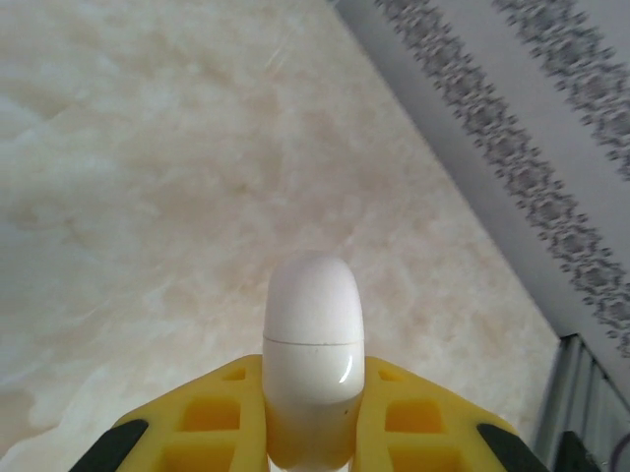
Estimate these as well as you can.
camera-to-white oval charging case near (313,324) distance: 7 cm
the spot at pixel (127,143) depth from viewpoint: 28 cm
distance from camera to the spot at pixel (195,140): 32 cm
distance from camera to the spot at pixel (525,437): 40 cm
